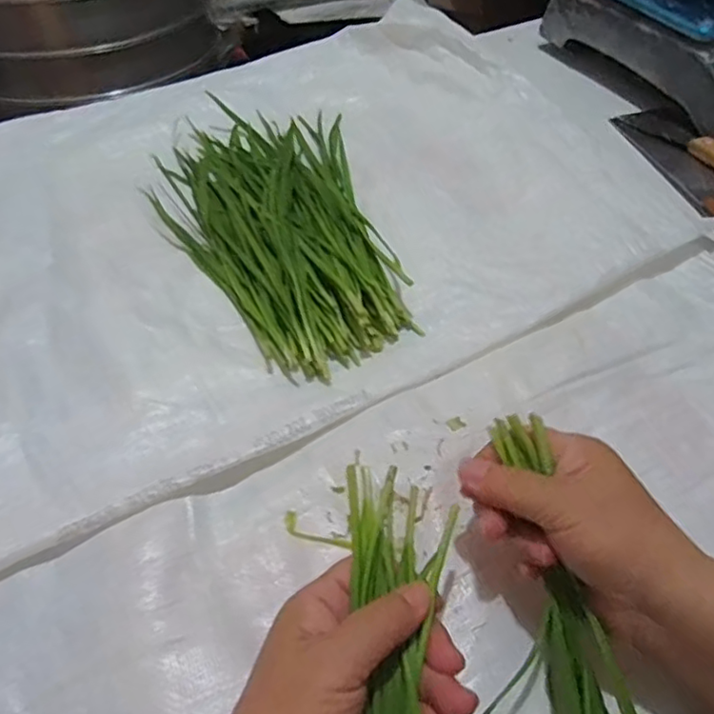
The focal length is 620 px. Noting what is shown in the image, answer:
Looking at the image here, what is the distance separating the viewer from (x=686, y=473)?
39.9 centimetres

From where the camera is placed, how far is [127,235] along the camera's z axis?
53.4 cm

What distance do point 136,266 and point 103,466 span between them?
17.8 cm

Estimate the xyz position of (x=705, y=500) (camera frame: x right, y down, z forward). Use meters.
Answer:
(0.217, 0.088, 0.388)

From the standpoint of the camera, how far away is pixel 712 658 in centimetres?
28.2

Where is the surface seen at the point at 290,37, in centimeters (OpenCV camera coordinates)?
(-21.2, -102.1, 189.2)

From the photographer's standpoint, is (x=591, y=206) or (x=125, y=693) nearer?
(x=125, y=693)

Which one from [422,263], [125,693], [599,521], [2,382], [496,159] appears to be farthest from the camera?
[496,159]

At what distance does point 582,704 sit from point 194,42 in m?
1.333

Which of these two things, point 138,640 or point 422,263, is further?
point 422,263

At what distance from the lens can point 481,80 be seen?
2.225 ft

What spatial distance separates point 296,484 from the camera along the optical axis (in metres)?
0.405

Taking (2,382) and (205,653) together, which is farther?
(2,382)

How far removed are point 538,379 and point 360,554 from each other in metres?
0.192

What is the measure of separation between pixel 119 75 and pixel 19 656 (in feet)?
3.800

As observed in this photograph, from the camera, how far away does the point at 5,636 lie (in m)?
0.348

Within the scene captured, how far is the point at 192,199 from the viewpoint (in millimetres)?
588

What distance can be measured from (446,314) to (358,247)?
93mm

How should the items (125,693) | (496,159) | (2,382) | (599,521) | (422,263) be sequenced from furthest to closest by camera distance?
(496,159) → (422,263) → (2,382) → (125,693) → (599,521)

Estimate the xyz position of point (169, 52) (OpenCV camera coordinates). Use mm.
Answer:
(-387, -630, 1240)

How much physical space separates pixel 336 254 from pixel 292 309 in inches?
2.69

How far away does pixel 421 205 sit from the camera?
56.9 cm

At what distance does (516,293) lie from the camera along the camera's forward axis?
1.596 feet
